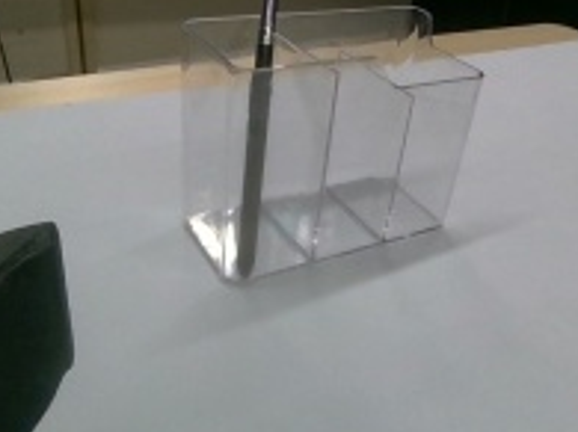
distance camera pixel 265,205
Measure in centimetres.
26.5
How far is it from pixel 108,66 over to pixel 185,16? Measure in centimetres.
22.8
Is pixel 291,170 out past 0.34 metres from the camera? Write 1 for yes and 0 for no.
0
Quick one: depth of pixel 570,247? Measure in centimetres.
33.2
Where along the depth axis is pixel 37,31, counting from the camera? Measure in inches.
55.9
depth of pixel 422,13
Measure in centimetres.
31.9
